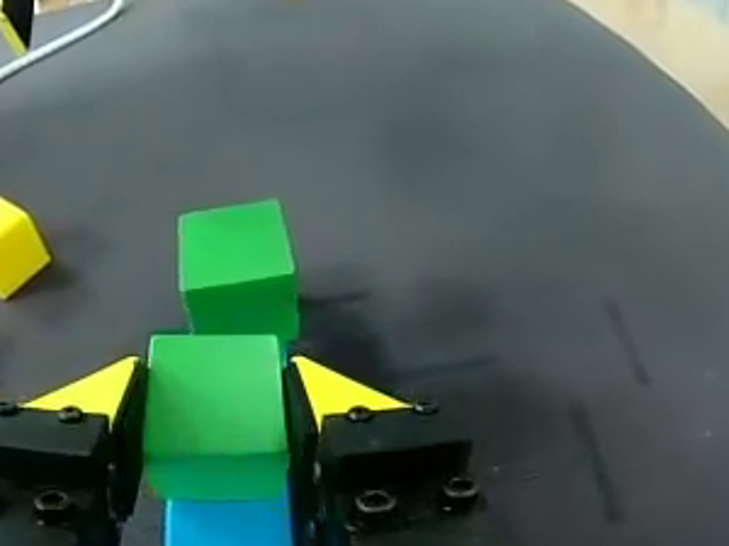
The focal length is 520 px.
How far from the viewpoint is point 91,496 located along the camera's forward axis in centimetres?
6.3

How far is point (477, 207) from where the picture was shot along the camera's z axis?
0.23 meters

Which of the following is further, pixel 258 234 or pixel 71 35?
pixel 71 35

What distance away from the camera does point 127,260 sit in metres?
0.21

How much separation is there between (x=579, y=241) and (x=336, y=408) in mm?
171

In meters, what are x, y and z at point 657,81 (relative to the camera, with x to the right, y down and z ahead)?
(0.236, -0.129, 0.332)

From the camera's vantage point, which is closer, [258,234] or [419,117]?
[258,234]

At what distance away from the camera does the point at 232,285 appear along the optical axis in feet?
0.41

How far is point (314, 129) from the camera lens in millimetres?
280

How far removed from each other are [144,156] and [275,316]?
176 mm

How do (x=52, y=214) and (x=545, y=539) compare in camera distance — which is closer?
(x=545, y=539)

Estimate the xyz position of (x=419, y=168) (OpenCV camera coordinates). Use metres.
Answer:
(0.028, -0.051, 0.255)

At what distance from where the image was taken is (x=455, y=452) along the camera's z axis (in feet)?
0.25

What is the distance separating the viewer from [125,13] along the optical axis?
0.44 m

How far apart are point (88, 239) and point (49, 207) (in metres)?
0.04

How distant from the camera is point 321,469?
2.95 inches

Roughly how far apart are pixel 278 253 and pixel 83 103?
0.27 meters
